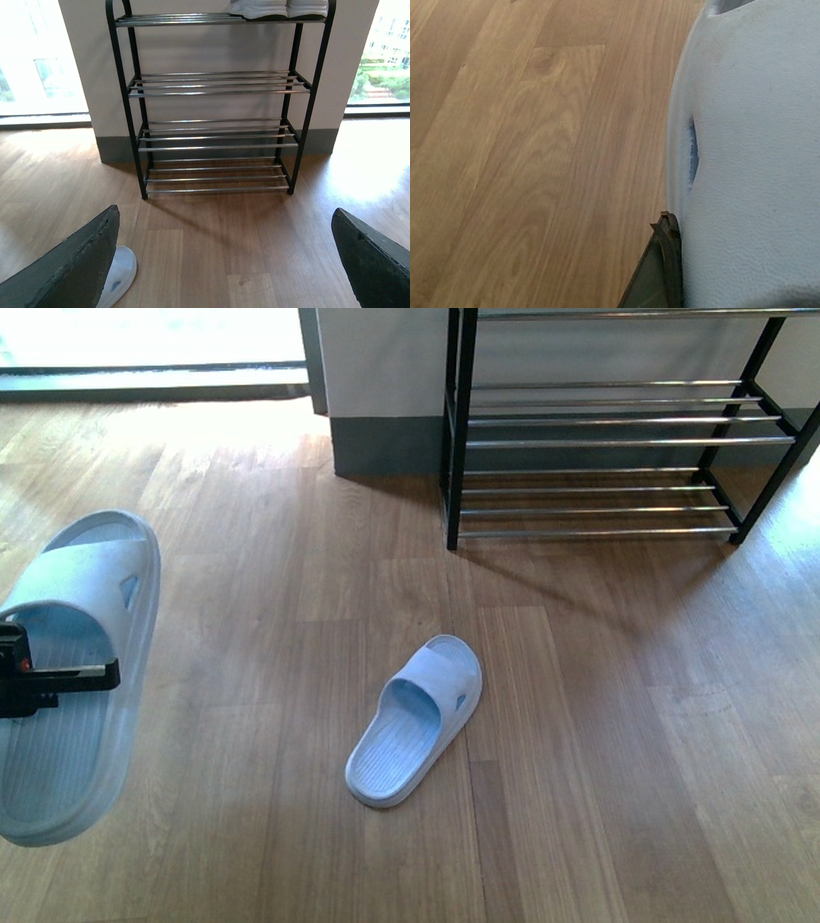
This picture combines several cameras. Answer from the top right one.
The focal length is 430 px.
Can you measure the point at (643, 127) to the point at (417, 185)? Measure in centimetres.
31.1cm
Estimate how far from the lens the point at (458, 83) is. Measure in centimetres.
65.4cm
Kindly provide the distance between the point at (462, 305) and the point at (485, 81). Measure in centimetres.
31.6cm
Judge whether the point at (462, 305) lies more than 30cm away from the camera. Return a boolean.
true
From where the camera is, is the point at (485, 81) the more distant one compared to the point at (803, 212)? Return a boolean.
true
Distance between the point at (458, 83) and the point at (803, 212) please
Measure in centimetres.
65.9cm
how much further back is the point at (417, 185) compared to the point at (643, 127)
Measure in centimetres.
7.8cm
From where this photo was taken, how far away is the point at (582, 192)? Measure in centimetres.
48.5cm
